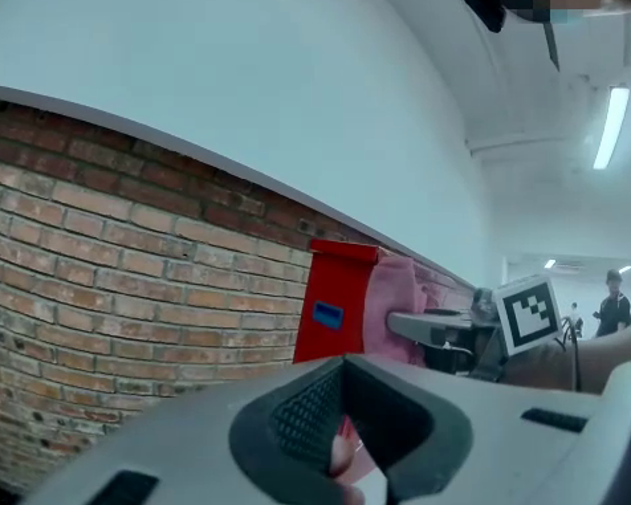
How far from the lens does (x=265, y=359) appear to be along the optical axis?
0.644 m

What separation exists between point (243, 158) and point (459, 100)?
7.582 ft

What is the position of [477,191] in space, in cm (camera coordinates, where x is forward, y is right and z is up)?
(181.8, 185.1, 72.9)

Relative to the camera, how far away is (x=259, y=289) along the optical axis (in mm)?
634

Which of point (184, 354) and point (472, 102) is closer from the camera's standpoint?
point (184, 354)

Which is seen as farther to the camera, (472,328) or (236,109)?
(236,109)

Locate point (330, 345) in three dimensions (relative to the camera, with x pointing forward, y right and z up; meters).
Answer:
(0.330, 0.024, -0.163)

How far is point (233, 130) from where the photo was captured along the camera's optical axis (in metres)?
0.427

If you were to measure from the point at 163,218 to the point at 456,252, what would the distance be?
1.742m

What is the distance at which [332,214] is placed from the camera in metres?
0.674

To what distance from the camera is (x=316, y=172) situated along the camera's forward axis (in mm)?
571

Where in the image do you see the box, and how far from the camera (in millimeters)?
[341,310], 326 millimeters

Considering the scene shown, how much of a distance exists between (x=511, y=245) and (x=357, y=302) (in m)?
3.756

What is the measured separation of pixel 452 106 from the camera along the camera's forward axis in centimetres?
137.5

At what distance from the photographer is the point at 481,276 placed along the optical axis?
2.050 metres

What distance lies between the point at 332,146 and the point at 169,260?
0.577 m

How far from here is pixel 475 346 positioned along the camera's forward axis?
16.0 cm

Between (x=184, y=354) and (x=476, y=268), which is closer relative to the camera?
(x=184, y=354)
